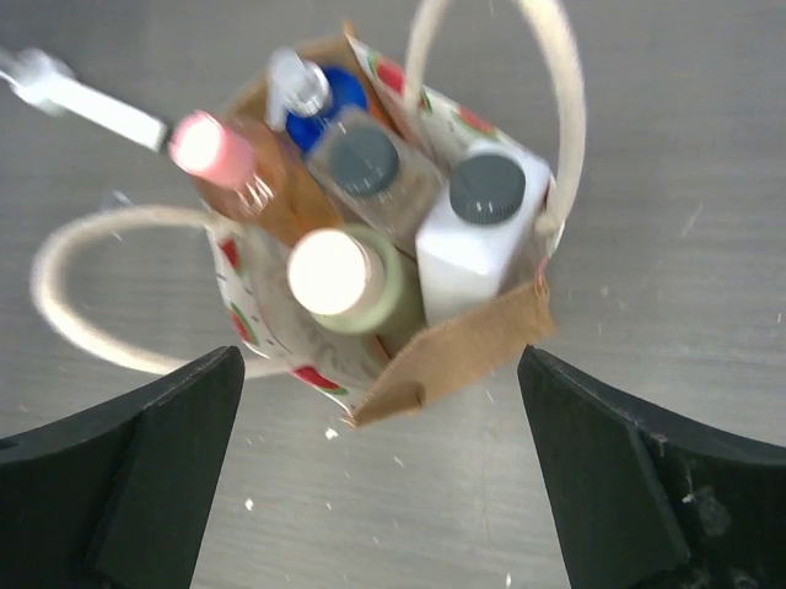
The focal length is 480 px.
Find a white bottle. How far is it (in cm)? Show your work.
Location: (470, 239)
Edges: (430, 213), (521, 259)
Apparent size = √((521 - 430)² + (259 - 213)²) = 102 px
Real size ≈ 5.3 cm
Distance from the camera = focal length · real size / apparent size = 480 · 5.3 / 102 = 24.9 cm
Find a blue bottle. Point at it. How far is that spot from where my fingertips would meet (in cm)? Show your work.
Where the fingertips would meet: pixel (379, 357), depth ≈ 14.9 cm
Blue bottle: pixel (307, 95), depth ≈ 27.0 cm
Ahead = object depth - fingertip depth = 27.0 - 14.9 = 12.1 cm
Right of the fingertips ≈ -4.2 cm
Down from the fingertips ≈ -13.3 cm
Distance = √(ahead² + right² + down²) = √(12.1² + (-4.2)² + (-13.3)²) = 18.5 cm
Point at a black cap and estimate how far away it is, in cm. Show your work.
Location: (486, 183)
Edges: (450, 189), (523, 189)
Apparent size = 523 - 450 = 73 px
Real size ≈ 3.5 cm
Distance from the camera = focal length · real size / apparent size = 480 · 3.5 / 73 = 23.0 cm
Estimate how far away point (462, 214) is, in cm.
23.9
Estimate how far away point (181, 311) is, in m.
0.479
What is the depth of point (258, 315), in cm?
30.7
